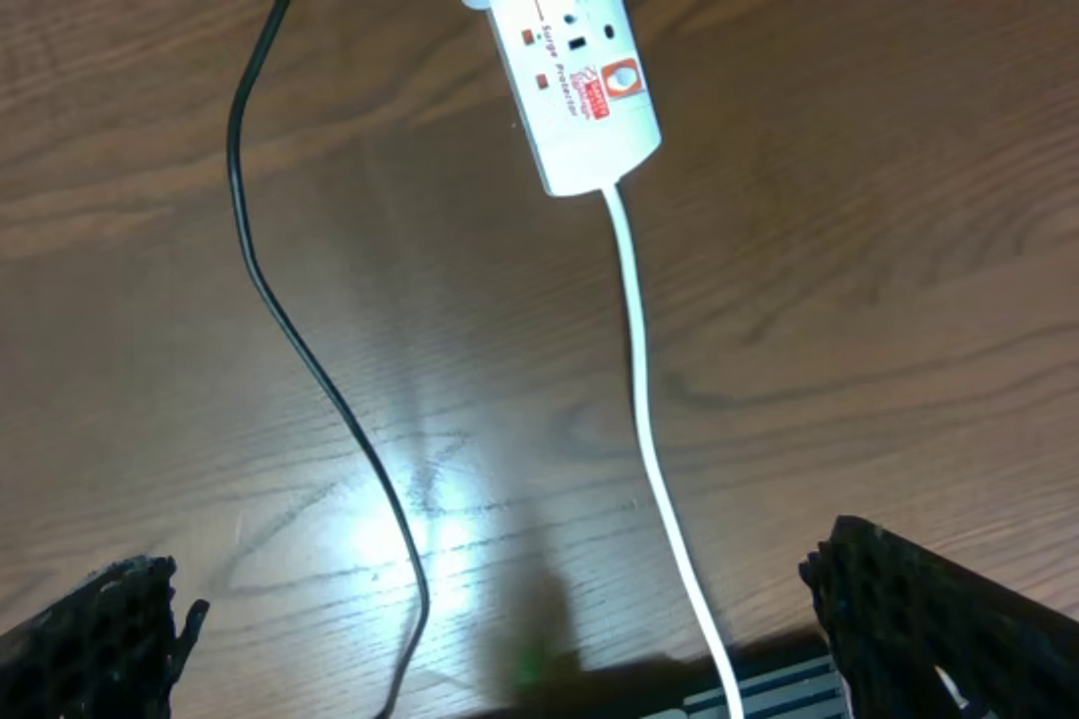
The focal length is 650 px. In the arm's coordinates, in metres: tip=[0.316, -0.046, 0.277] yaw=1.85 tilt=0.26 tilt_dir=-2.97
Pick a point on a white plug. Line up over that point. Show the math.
White plug: pixel (568, 48)
Spot straight below the gripper: (459, 330)
Offset right in the image ≈ 0.054 m
Offset up in the image ≈ 0.148 m
Image right, in the arm's axes = (cos(yaw), sin(yaw)) = (cos(1.85), sin(1.85)) = (-0.276, 0.961)
Image up, in the arm's axes = (-sin(yaw), cos(yaw)) = (-0.961, -0.276)
Move = offset right × image right + offset up × image up = 0.054 × (-0.276, 0.961) + 0.148 × (-0.961, -0.276) = (-0.157, 0.011) m
New position = tip + move = (0.316, -0.046) + (-0.157, 0.011) = (0.159, -0.035) m
Length of the move = √((-0.157)² + 0.011²) = 0.157 m
Lined up to begin with (within 0.02 m)? 0.157 ≥ 0.02, so no
